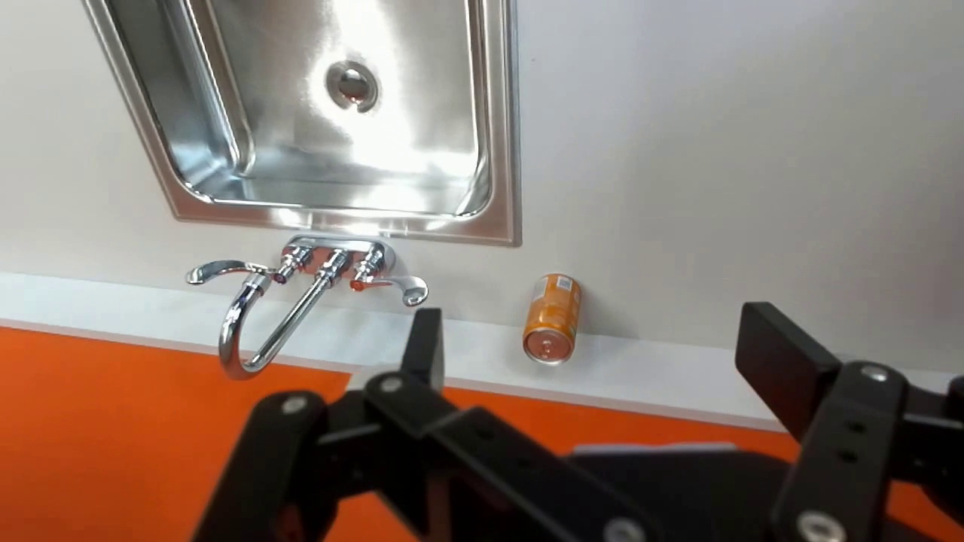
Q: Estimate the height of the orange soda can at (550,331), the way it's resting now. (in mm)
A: Approximately 101mm.
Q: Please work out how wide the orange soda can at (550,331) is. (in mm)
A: Approximately 58mm.
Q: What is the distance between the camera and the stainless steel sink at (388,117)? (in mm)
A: Approximately 706mm.
